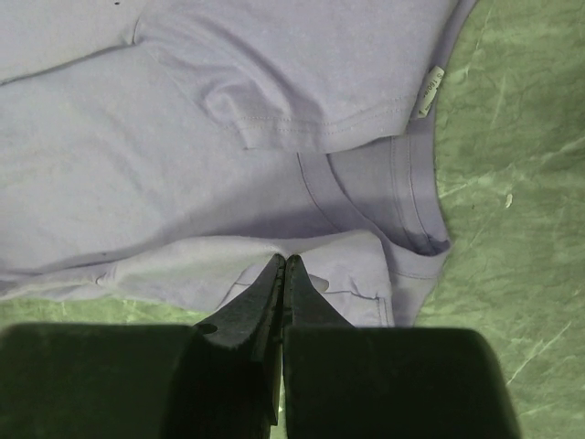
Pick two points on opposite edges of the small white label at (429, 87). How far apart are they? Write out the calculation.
Actual span ≈ 3.0 cm
Edges: (418, 117), (438, 67)
Span in pixels = √((438 - 418)² + (117 - 67)²) = 54 px
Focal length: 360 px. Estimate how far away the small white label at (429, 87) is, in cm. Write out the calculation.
Distance from the camera = focal length × actual span / span in pixels = 360 × 3.0 / 54 = 20.0 cm
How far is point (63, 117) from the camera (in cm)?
27.1
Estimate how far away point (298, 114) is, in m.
0.234
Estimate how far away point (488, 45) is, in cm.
19.9
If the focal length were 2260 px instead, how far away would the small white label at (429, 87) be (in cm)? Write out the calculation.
Distance from the camera = focal length × actual span / span in pixels = 2260 × 3.0 / 54 = 125.6 cm
